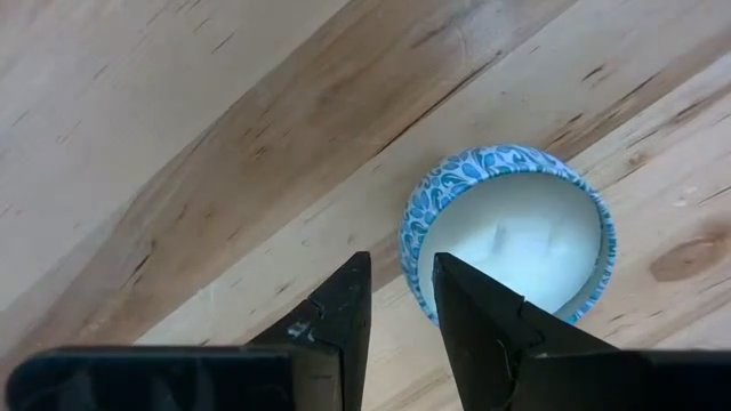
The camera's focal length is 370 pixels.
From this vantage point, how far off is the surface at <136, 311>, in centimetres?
15.2 centimetres
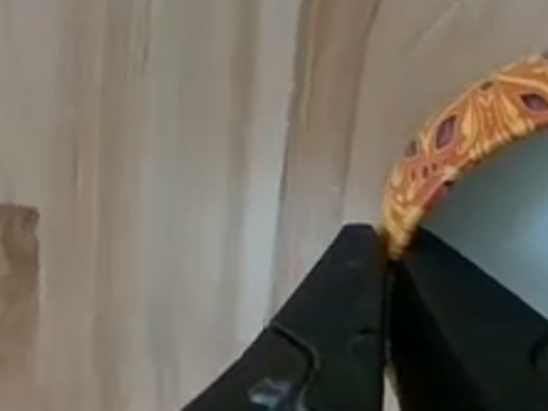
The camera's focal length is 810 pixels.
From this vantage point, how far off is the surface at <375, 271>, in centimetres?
8.9 centimetres
